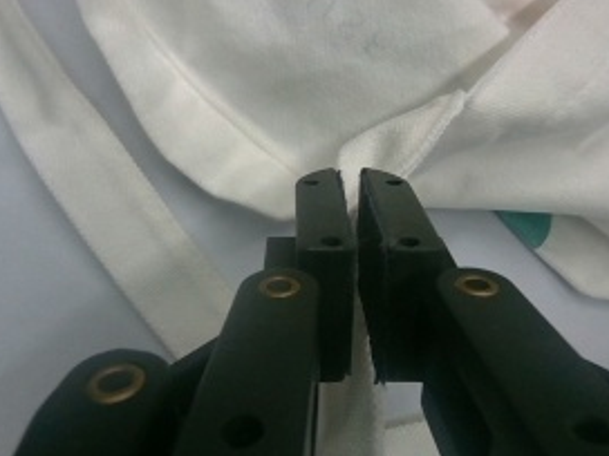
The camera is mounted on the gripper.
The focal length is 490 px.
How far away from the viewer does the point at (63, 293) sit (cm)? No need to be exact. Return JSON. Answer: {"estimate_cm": 14}
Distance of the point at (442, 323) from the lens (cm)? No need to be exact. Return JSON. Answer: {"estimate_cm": 7}
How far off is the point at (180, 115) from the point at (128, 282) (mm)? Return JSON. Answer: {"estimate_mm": 52}
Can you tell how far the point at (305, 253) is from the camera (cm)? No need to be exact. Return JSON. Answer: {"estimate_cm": 8}
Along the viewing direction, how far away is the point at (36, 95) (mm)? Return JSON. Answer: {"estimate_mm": 151}
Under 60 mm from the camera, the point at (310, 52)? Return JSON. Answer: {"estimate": false}
